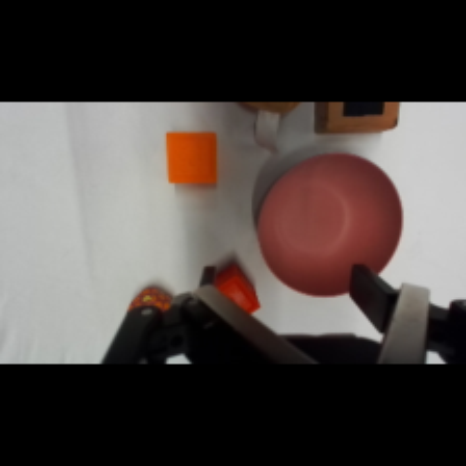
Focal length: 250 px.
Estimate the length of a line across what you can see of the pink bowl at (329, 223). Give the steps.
Physical span ~ 17.0 cm
Edges: (266, 262), (391, 184)
Span in the image = sqrt((391 - 266)**2 + (262 - 184)**2) = 147 px
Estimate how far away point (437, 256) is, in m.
0.380
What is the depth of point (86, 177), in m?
0.330
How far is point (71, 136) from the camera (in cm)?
31.9
